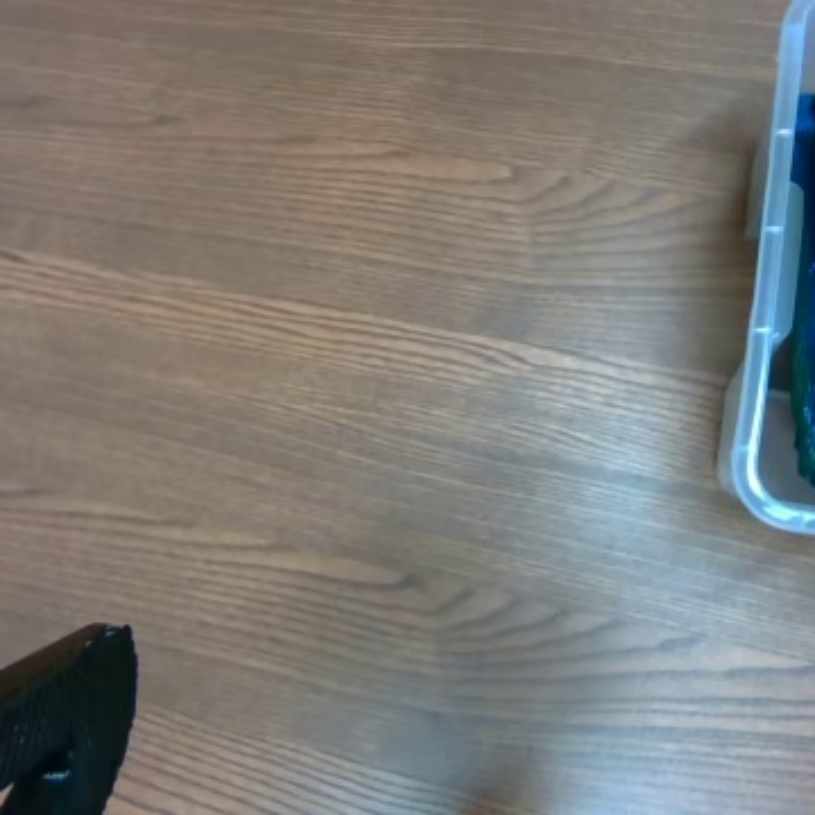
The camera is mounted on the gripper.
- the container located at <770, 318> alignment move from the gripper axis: Right by 13.3 cm and down by 4.0 cm.
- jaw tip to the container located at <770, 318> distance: 29.1 cm.
